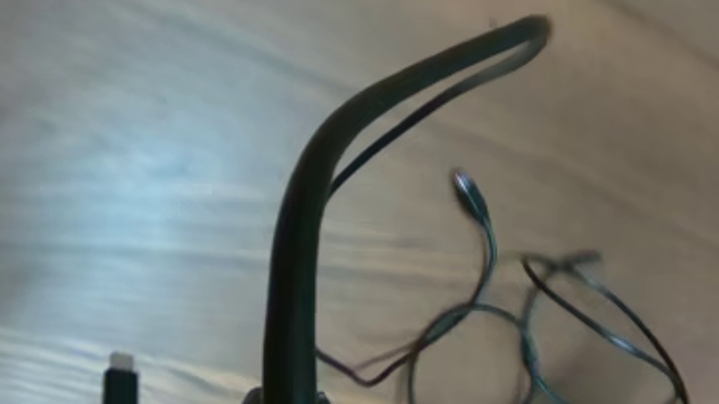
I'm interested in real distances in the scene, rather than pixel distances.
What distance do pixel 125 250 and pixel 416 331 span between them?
0.739ft

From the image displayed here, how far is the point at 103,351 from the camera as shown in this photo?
1.241ft

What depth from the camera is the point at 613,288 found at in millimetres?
596

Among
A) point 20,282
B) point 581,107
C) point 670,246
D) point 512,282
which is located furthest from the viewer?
point 670,246

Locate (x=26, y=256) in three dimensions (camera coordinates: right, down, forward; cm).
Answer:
(-19.3, 3.2, 35.6)

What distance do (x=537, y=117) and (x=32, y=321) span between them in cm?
41.1

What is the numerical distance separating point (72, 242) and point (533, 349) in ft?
1.236

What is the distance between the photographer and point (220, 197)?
0.414 metres

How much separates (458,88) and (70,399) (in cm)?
35.1

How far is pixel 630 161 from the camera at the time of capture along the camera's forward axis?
1.987 ft

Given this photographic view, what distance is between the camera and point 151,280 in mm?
392

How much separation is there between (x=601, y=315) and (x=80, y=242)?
443mm

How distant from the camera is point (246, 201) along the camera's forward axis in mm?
423

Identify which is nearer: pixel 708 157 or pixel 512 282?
pixel 512 282

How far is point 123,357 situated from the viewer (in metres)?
0.384

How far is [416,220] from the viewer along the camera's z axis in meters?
0.490

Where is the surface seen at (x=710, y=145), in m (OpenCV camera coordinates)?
(0.339, -0.055, 0.661)

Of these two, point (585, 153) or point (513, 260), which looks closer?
point (513, 260)

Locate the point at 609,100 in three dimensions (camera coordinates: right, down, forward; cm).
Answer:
(21.9, -9.0, 59.1)

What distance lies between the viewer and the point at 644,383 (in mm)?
620

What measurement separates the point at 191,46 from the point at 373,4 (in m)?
0.142

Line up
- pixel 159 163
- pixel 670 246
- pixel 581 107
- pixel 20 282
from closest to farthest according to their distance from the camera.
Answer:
pixel 20 282 → pixel 159 163 → pixel 581 107 → pixel 670 246

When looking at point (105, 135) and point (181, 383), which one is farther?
point (181, 383)
